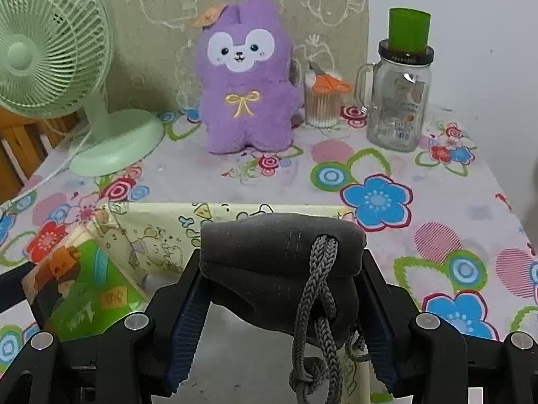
Turn the image a quarter turn anticlockwise: which of the purple plush toy or the dark grey soft pouch is then nearer the left-hand edge?
Answer: The purple plush toy.
If someone said the dark grey soft pouch is nearer the camera than the purple plush toy, would they be wrong or right?
Answer: Right.
Suppose we store range-from-camera for the purple plush toy and the dark grey soft pouch. Which gets the maximum of the two ranges, the dark grey soft pouch or the purple plush toy?
Answer: The purple plush toy.
